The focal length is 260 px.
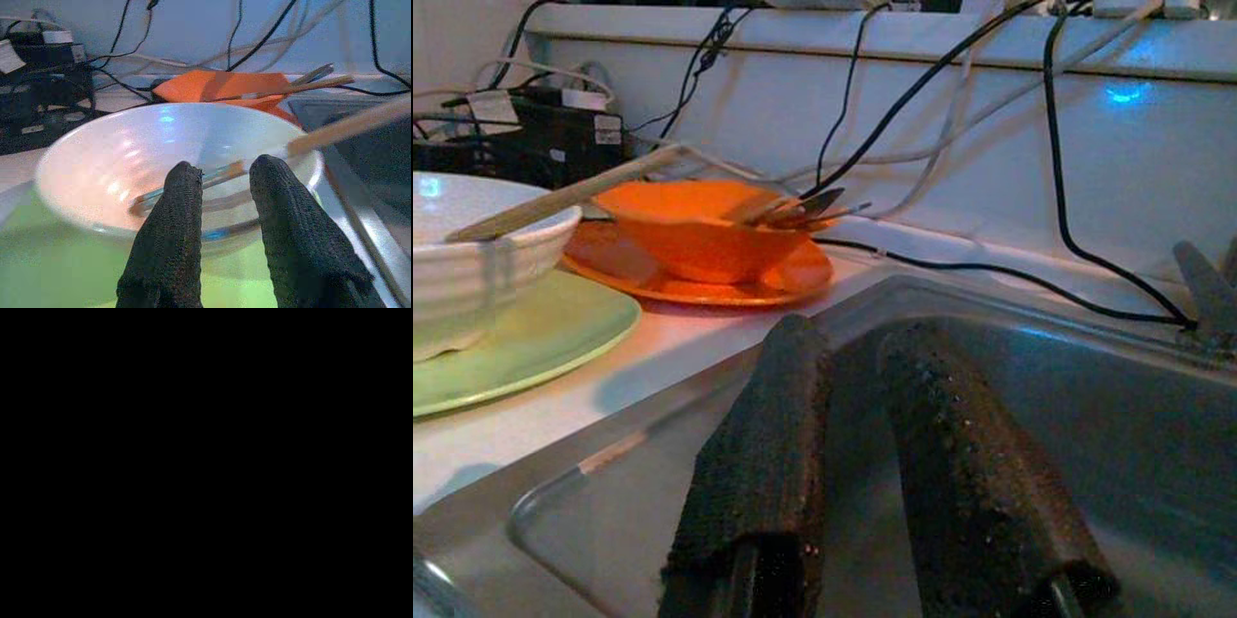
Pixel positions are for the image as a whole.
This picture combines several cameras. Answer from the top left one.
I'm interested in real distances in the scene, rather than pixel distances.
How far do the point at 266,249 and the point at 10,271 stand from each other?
16.0 cm

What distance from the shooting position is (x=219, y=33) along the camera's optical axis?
0.488 meters

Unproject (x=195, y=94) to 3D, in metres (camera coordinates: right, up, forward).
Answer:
(-0.021, 0.098, 0.415)

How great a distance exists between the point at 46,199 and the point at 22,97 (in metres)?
0.257

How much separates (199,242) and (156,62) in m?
0.517

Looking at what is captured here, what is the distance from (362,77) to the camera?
1.634 feet

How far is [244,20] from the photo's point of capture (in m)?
0.470

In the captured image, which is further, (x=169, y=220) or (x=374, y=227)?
(x=374, y=227)

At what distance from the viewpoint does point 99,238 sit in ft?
0.327

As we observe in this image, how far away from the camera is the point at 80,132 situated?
18.6 cm

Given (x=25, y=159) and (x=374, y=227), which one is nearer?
(x=374, y=227)

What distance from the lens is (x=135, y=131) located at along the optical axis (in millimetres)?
213

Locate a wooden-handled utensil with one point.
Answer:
(333,128)

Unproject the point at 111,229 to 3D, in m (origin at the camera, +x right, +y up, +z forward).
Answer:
(-0.037, -0.028, 0.099)

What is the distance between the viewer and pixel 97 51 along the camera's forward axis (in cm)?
54.0

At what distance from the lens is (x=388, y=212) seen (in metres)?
0.215

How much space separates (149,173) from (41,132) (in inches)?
8.71

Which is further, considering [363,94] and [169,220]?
[363,94]
